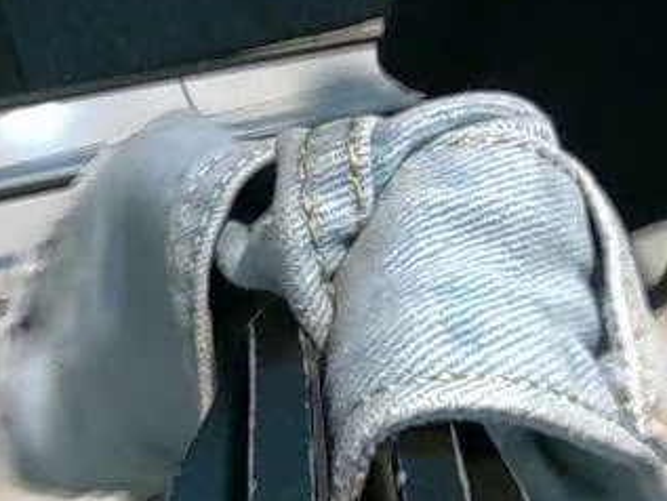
Input: Determine whether the point at column 312, row 497 is located at a distance greater than 0.2 metres from the camera. Write 1 for yes and 0 for no.
Output: 0
Input: Give the depth of the point at column 617, row 464 relative to the camera.
Output: 0.085 metres
Input: Estimate the camera's range to the point at column 400, row 74.
Output: 0.787 metres
Input: Check which of the point at column 417, row 325 and the point at column 583, row 192 is farther from the camera.
Output: the point at column 583, row 192
